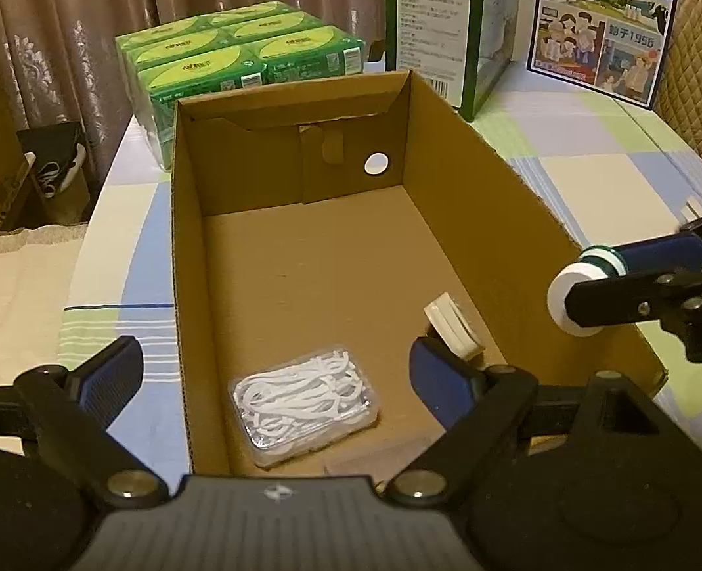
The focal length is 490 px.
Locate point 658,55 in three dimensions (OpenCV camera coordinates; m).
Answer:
(0.492, -0.325, 0.586)

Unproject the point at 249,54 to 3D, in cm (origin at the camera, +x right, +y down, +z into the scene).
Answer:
(-11.1, -26.1, 50.4)

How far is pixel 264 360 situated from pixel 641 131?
24.35 inches

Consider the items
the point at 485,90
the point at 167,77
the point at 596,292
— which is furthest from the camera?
the point at 485,90

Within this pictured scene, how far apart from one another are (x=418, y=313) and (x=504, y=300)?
0.072 metres

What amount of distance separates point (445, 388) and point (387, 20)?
1.816 feet

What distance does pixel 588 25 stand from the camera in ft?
2.021

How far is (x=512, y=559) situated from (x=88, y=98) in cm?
177.1

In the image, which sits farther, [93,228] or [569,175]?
[569,175]

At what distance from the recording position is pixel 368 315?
38.6 centimetres

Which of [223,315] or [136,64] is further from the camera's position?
[136,64]

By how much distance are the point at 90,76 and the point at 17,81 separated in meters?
0.291

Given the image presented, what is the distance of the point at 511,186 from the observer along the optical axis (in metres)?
0.306

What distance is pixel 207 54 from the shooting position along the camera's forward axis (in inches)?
19.93

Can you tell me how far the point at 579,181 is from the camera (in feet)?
1.698

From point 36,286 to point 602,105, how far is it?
98.9 centimetres

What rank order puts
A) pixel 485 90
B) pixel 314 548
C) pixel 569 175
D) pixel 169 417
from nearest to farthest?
pixel 314 548 → pixel 169 417 → pixel 569 175 → pixel 485 90

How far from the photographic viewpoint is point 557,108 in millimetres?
633

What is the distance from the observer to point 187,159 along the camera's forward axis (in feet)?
1.244

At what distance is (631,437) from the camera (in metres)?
0.070

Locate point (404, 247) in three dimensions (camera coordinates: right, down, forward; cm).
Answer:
(4.8, -3.3, 43.7)

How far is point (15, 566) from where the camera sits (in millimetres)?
40

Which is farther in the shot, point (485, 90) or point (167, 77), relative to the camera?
point (485, 90)
